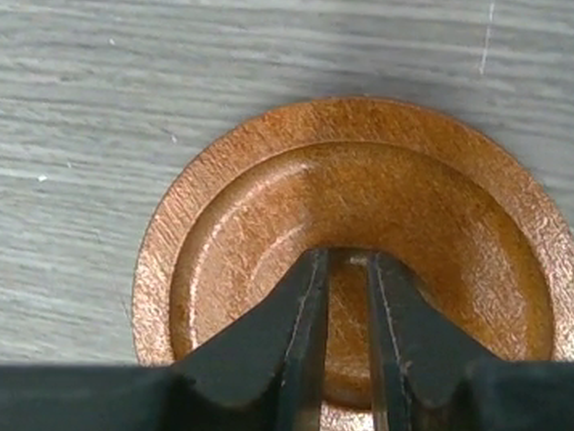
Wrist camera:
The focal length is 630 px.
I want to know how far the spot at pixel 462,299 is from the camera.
14.2 centimetres

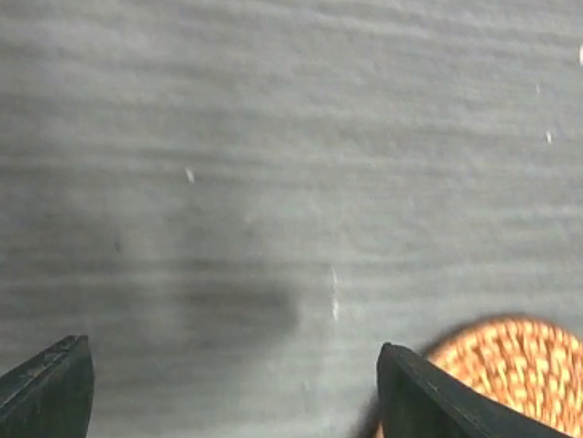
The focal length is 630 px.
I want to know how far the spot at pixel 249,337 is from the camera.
16.5 centimetres

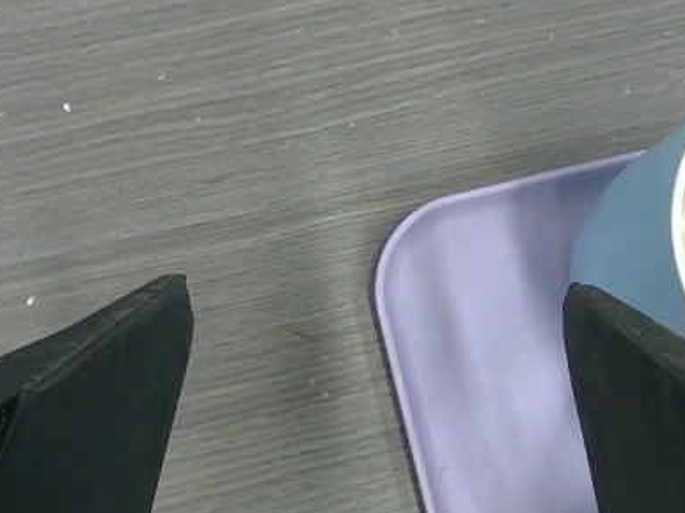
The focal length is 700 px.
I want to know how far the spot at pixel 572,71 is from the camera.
27.0 centimetres

